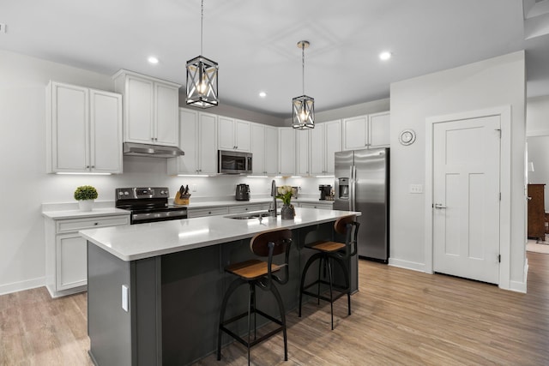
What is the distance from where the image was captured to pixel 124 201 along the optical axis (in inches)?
158

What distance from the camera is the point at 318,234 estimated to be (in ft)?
10.6

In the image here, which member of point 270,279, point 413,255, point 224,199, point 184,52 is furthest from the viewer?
point 224,199

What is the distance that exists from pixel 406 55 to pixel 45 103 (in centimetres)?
442

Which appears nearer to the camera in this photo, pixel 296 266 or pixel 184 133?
pixel 296 266

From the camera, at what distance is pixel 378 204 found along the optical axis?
4496 mm

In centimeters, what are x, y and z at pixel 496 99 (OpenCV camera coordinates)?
(268, -100, 349)

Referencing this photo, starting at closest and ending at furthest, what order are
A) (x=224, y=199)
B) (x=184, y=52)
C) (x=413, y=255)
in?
(x=184, y=52), (x=413, y=255), (x=224, y=199)

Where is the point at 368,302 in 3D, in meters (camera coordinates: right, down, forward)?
(1.00, 1.27, 3.09)

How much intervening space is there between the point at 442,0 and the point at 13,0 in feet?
11.8

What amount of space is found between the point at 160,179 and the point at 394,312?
3.69 m

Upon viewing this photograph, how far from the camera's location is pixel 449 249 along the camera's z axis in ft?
12.8

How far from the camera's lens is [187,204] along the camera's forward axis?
4.62m

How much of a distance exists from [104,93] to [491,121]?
4841mm

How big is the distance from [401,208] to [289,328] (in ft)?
8.81

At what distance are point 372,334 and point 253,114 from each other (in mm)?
4785

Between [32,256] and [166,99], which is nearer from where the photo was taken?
[32,256]

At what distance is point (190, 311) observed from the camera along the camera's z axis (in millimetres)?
2014

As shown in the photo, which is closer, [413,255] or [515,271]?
[515,271]

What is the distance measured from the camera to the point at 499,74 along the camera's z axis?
3.47 meters

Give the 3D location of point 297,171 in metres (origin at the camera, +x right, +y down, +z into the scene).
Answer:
(0.48, -0.24, 6.14)

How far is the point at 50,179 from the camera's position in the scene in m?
3.62

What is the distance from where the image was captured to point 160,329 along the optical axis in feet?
5.40
